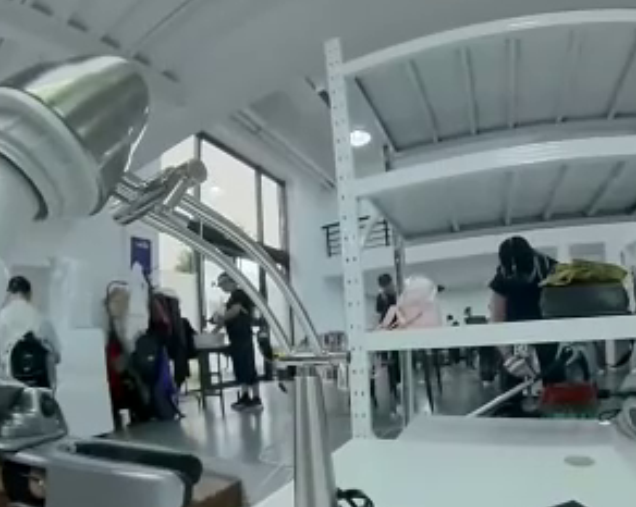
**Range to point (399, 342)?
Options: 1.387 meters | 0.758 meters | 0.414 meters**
0.758 meters

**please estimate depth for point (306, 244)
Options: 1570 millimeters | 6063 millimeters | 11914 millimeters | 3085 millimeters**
6063 millimeters

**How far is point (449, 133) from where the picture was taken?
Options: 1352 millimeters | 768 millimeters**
1352 millimeters

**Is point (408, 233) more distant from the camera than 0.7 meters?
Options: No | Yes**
Yes

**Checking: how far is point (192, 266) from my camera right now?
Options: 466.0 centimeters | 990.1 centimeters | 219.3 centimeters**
466.0 centimeters

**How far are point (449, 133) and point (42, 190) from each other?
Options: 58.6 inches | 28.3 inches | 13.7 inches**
58.6 inches

